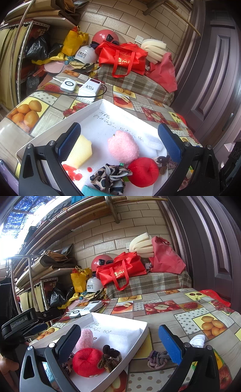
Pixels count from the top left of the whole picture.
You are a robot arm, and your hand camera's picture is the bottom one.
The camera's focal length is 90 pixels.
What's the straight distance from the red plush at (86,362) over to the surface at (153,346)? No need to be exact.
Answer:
16 centimetres
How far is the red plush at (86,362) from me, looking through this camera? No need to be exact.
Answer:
13 centimetres
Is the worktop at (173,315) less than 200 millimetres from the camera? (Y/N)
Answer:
N
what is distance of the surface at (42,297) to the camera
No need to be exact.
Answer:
79 centimetres
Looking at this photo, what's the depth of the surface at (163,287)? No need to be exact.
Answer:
66 centimetres
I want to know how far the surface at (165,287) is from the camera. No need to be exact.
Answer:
65 centimetres
